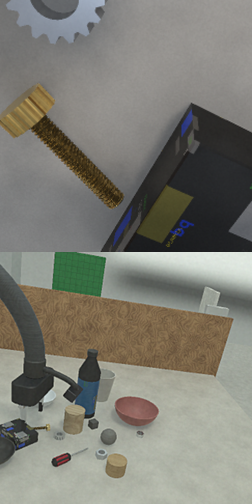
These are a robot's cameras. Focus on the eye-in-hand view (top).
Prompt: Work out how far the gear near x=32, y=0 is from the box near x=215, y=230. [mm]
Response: 96 millimeters

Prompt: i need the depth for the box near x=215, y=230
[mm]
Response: 149 millimeters

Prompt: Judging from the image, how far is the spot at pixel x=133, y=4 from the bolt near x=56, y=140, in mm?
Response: 53 millimeters

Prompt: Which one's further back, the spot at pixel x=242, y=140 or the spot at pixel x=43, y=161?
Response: the spot at pixel x=43, y=161

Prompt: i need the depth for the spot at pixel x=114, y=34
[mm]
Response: 149 millimeters

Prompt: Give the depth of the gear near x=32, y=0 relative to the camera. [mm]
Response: 140 millimeters

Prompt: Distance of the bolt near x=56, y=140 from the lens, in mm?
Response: 156 millimeters

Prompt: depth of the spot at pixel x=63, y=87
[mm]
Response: 161 millimeters

